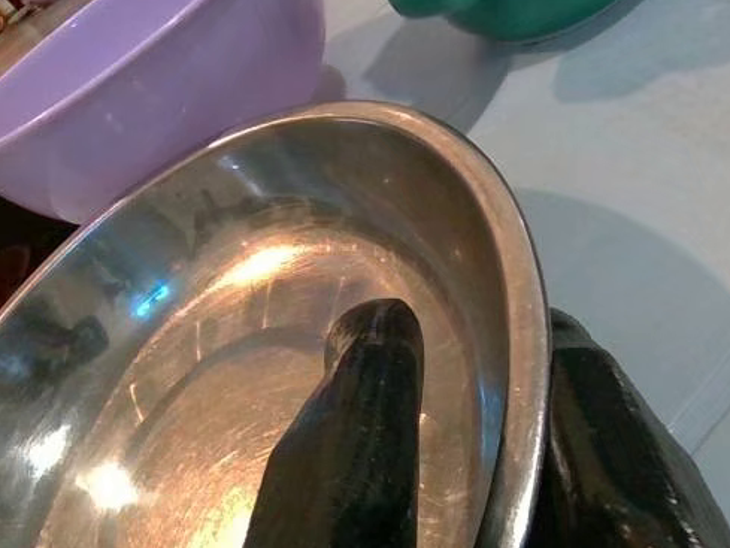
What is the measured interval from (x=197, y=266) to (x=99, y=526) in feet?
0.252

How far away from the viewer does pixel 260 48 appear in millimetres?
173

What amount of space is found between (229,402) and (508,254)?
97 millimetres

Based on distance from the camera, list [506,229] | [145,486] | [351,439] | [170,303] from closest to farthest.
[351,439] < [506,229] < [145,486] < [170,303]

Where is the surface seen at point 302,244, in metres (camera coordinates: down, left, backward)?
(-0.008, 0.018, -0.175)

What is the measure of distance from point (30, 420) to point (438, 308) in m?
0.126

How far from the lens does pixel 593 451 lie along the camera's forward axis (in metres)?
0.063

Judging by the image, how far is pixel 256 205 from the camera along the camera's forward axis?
178mm

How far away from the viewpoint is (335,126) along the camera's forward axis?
14.7 centimetres

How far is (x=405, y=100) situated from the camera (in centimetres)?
20.8

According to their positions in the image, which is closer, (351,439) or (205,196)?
(351,439)

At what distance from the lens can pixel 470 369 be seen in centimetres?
12.1

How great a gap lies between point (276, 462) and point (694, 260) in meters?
0.091

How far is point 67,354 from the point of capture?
18.4 cm

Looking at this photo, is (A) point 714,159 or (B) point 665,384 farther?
(A) point 714,159

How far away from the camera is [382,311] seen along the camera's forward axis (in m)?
0.093

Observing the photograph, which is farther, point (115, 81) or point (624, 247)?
point (115, 81)

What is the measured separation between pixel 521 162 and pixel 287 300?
0.073 m

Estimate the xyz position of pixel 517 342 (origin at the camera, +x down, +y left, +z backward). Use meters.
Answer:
(0.009, -0.019, -0.074)

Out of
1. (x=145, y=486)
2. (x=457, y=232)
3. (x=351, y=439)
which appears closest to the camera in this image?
(x=351, y=439)

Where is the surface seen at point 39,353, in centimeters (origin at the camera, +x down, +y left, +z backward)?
(2.3, 9.5, -18.1)

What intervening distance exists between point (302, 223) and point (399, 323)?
91 millimetres

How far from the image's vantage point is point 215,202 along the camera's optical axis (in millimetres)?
181
